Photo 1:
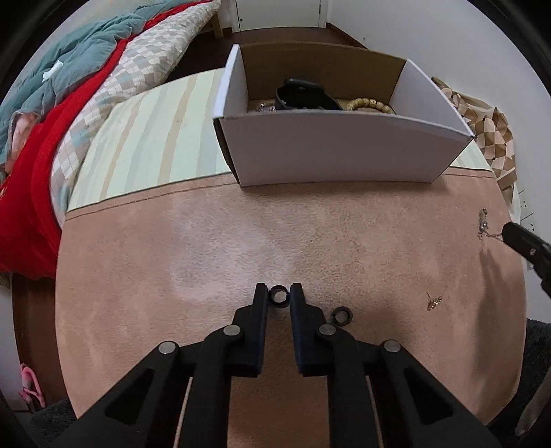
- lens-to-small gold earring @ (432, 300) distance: 0.126 metres
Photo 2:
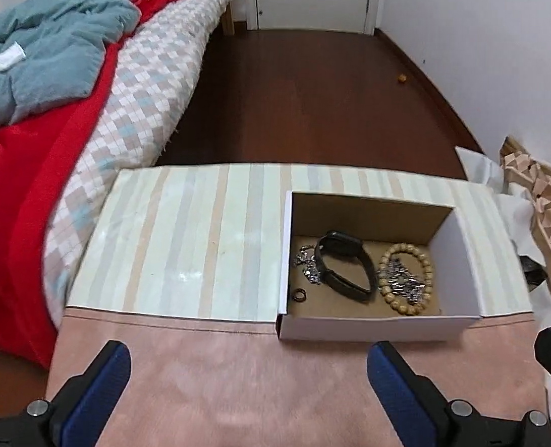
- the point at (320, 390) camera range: 0.247 metres
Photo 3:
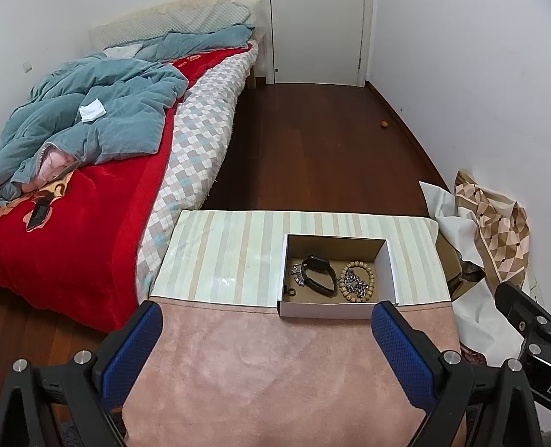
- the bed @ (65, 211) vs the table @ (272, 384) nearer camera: the table
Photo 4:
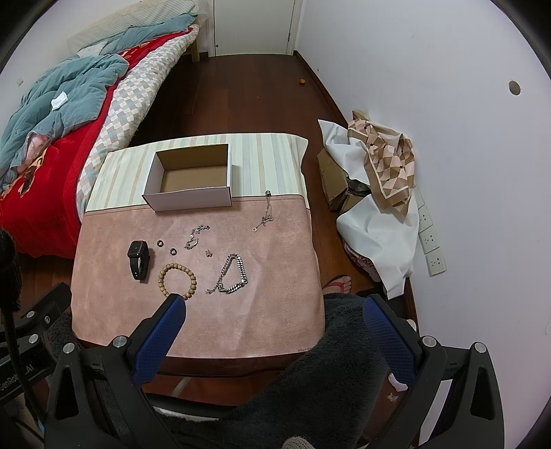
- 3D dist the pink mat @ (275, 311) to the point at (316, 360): 0.121 metres
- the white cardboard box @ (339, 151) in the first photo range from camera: 0.125 metres
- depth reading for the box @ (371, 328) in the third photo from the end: 0.233 metres
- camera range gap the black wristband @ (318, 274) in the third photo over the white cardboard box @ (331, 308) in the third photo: 0.096 metres
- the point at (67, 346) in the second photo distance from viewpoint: 0.254 metres
